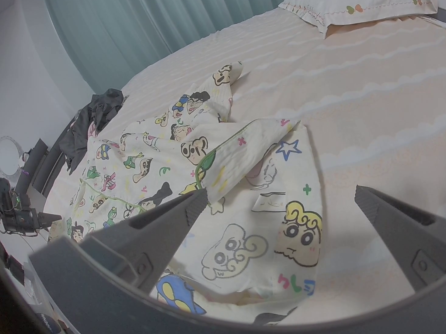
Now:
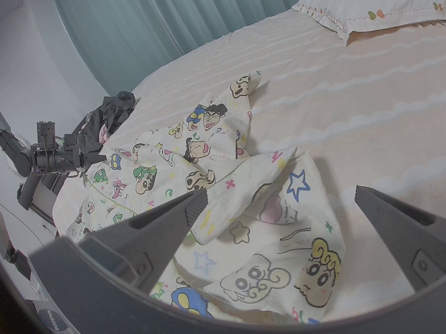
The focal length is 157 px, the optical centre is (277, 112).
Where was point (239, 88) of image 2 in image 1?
[221, 76]
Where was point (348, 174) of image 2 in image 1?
[317, 145]
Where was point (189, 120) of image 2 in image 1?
[174, 108]
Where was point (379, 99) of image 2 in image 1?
[350, 81]
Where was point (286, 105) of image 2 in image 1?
[264, 91]
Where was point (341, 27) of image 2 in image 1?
[320, 21]
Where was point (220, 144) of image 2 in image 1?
[202, 122]
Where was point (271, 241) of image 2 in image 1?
[244, 207]
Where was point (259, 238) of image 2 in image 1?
[232, 206]
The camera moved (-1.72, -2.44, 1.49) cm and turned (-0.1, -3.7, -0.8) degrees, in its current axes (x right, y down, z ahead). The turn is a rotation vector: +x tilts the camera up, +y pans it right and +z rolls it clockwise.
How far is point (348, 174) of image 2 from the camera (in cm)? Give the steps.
In image 1: (317, 145)
Lens distortion: too large to triangulate
Depth by eye ≈ 13.1 cm
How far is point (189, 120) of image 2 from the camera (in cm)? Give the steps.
In image 1: (174, 108)
Lens distortion: too large to triangulate
Depth by eye ≈ 26.5 cm
